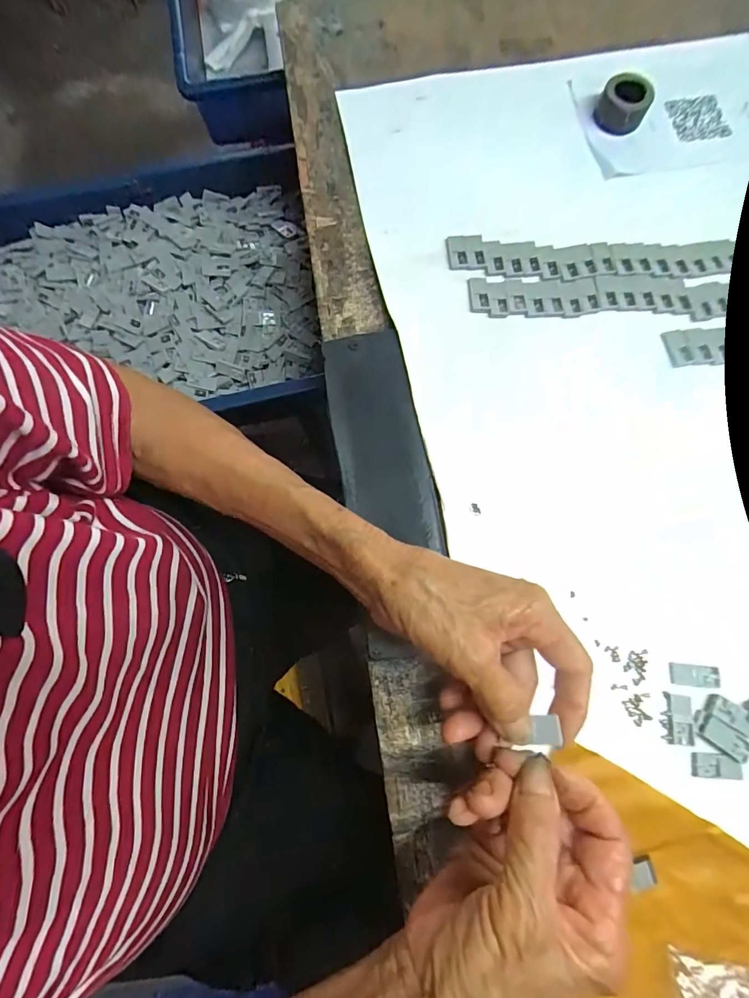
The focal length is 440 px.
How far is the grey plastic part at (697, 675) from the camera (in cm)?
26.8
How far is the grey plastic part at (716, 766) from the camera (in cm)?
26.1
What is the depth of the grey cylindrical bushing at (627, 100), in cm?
34.8
